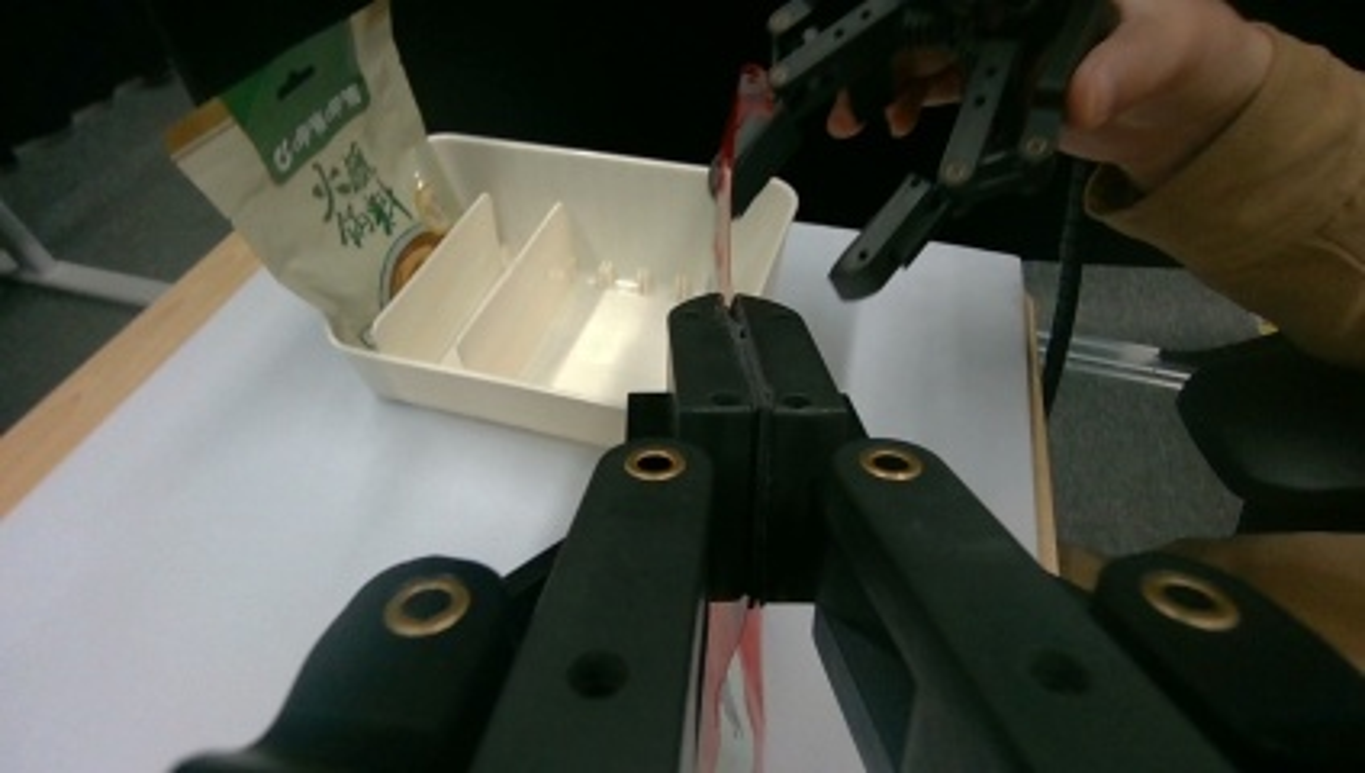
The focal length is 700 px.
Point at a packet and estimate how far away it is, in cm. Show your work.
Position in the image: (304, 152)
Endpoints: (271, 65), (404, 277)
Apparent size = sqrt((404 - 271)^2 + (277 - 65)^2) = 250 px
Physical size: about 12.0 cm
Depth = focal length * physical size / apparent size = 700 * 12.0 / 250 = 33.6 cm
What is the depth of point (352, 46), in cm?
33.6
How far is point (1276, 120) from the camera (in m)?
0.269
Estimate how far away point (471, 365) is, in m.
0.358
